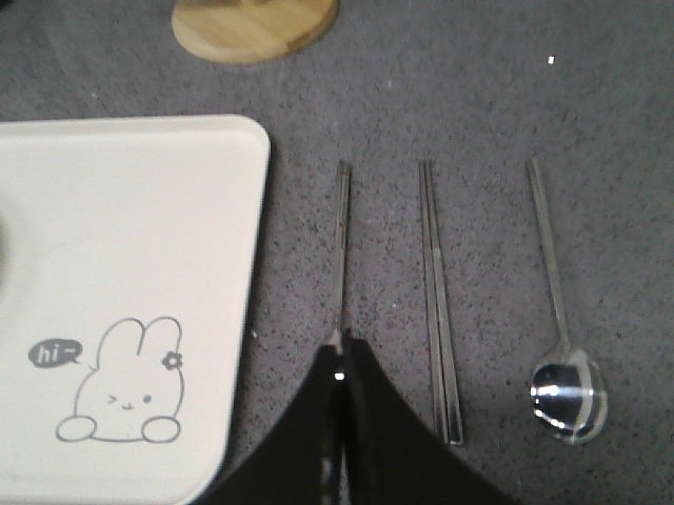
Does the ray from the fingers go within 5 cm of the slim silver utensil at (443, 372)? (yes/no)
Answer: No.
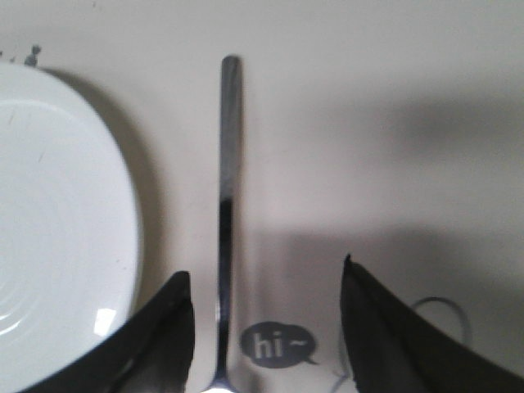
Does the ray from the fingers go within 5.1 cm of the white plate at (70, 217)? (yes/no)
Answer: No.
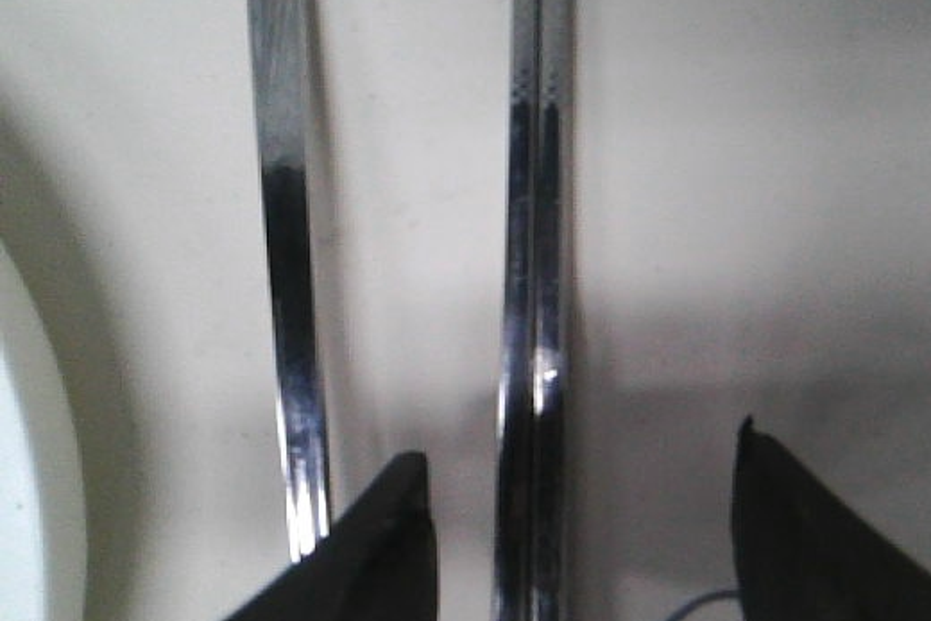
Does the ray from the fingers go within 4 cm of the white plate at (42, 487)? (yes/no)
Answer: No.
